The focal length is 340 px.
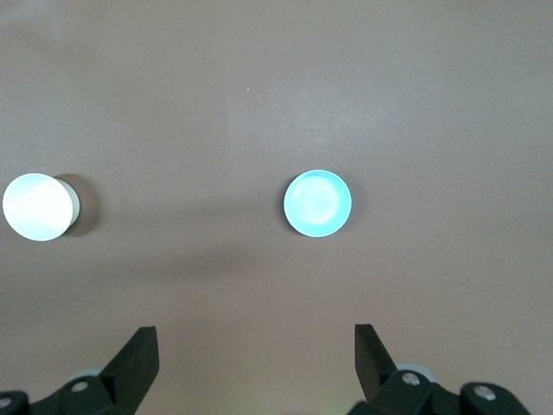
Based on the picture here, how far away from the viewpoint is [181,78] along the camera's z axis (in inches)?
23.31

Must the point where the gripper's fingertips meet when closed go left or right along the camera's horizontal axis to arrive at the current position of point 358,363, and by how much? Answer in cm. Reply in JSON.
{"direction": "right", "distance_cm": 4.5}

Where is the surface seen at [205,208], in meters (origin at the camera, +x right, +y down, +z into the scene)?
(-0.139, 0.000, 0.633)

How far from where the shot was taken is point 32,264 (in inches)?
25.52

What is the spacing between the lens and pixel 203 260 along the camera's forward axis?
0.650 m

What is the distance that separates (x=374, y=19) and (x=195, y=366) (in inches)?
29.35

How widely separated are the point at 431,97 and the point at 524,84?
0.170 m

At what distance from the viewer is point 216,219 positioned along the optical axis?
0.637 m

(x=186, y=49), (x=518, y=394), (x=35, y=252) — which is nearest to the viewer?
(x=186, y=49)

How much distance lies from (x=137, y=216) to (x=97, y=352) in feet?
0.993

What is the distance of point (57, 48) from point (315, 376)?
2.595 ft

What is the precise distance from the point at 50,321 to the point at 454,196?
0.835m

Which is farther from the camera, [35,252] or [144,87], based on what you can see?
[35,252]

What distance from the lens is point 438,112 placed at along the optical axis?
60.7 centimetres

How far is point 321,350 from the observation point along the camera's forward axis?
26.89 inches

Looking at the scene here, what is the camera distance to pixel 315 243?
0.647 meters

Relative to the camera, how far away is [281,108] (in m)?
0.603

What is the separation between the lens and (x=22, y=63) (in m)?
0.585

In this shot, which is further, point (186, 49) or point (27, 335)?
point (27, 335)

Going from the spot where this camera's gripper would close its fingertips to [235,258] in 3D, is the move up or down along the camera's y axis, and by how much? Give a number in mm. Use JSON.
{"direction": "down", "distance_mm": 37}

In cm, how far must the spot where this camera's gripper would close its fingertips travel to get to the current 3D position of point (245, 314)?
53.1

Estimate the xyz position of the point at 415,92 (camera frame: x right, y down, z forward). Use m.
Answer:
(0.247, -0.211, 0.601)

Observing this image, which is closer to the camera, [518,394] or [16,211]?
[16,211]

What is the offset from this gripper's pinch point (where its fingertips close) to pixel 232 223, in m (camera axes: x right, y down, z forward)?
(-0.078, -0.032, 0.475)

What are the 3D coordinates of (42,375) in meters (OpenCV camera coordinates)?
(-0.489, 0.346, 0.687)

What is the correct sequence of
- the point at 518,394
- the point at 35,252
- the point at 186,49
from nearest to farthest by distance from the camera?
the point at 186,49 → the point at 35,252 → the point at 518,394

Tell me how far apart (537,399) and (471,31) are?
76.0cm
